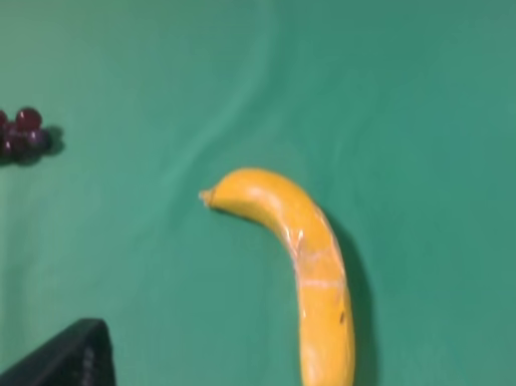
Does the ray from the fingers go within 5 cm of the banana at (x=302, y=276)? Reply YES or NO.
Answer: NO
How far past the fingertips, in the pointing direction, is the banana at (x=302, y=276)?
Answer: 22.1 cm
